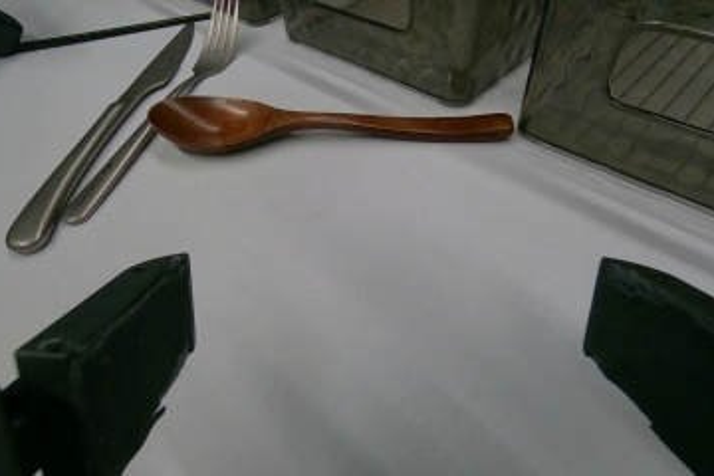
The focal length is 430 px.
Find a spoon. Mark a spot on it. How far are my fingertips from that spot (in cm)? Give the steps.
Where the fingertips would meet: pixel (378, 263), depth ~ 11.2 cm
Spoon: pixel (209, 123), depth ~ 21.6 cm
Ahead = object depth - fingertip depth = 21.6 - 11.2 = 10.4 cm
Right of the fingertips ~ -7.7 cm
Down from the fingertips ~ -6.4 cm
Total distance = sqrt(ahead**2 + right**2 + down**2) = sqrt(10.4**2 + (-7.7)**2 + (-6.4)**2) = 14.4 cm
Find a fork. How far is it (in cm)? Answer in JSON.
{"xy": [217, 48], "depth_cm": 29.3}
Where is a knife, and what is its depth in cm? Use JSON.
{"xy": [30, 231], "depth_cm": 19.2}
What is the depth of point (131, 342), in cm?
6.4
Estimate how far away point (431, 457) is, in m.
0.121
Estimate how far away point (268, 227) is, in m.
0.185
